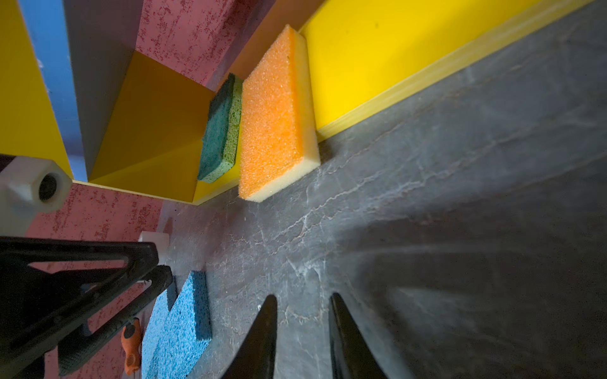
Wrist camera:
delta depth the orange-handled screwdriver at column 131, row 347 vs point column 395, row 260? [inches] 11.8
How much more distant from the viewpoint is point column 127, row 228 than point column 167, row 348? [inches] 13.2
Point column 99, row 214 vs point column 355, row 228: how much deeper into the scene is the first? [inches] 17.3
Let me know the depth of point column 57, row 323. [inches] 4.1
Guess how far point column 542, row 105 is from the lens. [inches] 2.9
